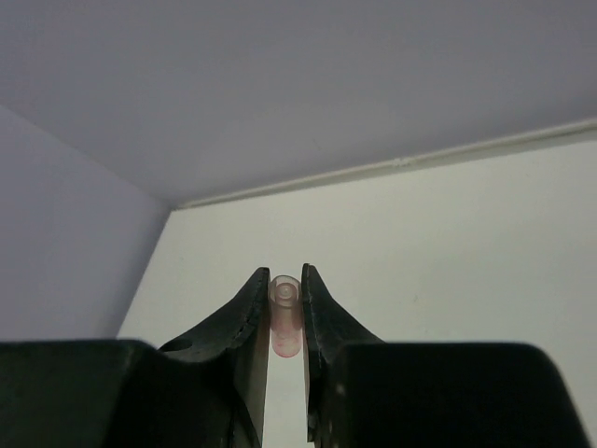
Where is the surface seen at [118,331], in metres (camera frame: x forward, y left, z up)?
(0.799, 0.396, -0.230)

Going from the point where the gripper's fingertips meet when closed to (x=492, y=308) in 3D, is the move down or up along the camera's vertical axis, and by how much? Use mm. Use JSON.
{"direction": "down", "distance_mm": 66}

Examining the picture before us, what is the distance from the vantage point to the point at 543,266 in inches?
14.69

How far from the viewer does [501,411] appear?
0.030 m

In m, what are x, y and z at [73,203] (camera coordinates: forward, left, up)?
(0.770, 0.479, 0.050)

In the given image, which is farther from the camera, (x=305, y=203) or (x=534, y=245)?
(x=305, y=203)

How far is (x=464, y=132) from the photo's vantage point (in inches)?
17.98

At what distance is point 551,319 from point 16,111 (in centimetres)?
86.9

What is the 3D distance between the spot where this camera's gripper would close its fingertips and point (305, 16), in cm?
32.0

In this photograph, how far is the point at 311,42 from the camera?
395 millimetres

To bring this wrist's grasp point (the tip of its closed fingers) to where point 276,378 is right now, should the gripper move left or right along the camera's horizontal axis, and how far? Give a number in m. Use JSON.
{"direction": "left", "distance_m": 0.027}

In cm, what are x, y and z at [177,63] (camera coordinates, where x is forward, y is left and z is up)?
(46.5, 15.6, 20.6)

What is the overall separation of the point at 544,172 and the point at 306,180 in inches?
13.66

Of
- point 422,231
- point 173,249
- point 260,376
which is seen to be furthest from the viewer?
point 173,249

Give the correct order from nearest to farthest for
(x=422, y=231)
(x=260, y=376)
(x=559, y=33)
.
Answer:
(x=260, y=376)
(x=559, y=33)
(x=422, y=231)

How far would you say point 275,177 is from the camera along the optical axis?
65.3cm

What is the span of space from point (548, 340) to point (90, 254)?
0.820 m

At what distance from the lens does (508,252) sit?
0.400 meters

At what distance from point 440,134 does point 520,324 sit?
0.244 meters

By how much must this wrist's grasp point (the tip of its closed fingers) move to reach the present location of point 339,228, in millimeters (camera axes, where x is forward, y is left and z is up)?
(419, -65, 17)

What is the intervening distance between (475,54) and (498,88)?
0.052 metres

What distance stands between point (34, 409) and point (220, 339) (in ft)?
0.156

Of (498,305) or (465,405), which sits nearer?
(465,405)

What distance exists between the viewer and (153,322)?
73.3 centimetres

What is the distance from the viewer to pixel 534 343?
1.130 ft

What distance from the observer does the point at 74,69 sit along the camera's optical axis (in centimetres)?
51.9

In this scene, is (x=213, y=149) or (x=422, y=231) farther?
(x=213, y=149)
